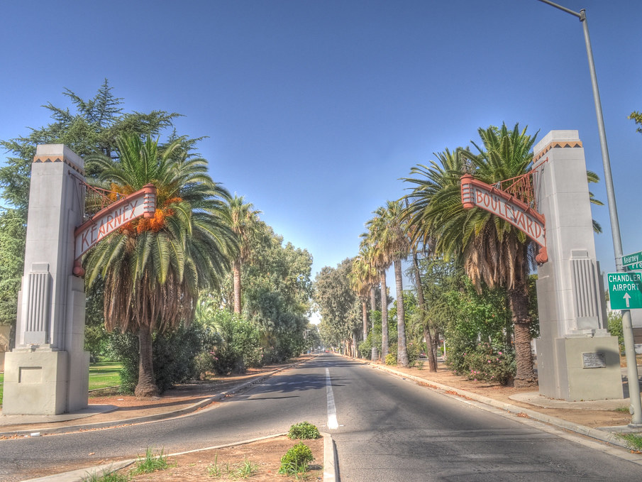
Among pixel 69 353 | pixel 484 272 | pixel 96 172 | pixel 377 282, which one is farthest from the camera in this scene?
pixel 377 282

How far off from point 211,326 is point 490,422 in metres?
24.0

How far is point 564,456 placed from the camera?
8.35m

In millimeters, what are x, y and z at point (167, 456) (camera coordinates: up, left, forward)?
(-3550, 2529, 8700)

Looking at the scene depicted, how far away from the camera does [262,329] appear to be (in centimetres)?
4527

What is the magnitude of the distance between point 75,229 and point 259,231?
30457 millimetres

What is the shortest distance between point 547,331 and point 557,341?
1.03m

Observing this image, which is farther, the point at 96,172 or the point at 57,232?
the point at 96,172

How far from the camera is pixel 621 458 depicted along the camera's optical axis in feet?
26.8

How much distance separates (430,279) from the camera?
3175 centimetres

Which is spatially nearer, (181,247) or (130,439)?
(130,439)

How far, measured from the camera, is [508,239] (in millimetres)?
19451

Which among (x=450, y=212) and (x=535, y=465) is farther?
(x=450, y=212)

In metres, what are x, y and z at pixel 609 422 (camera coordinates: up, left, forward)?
(-3.91, -6.21, 11.29)

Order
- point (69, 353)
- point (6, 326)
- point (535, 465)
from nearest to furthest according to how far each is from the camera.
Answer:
point (535, 465) → point (69, 353) → point (6, 326)

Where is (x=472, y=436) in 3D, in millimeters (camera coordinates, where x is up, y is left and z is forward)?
(-3847, -2996, 10361)

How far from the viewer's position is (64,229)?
16.8 metres

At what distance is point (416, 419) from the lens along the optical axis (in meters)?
12.9

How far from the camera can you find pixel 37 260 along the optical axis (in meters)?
16.4

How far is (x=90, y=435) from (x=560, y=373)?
42.6ft

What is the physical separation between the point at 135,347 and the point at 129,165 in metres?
7.73

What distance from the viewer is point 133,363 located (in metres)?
22.1

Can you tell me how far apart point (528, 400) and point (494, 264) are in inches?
213
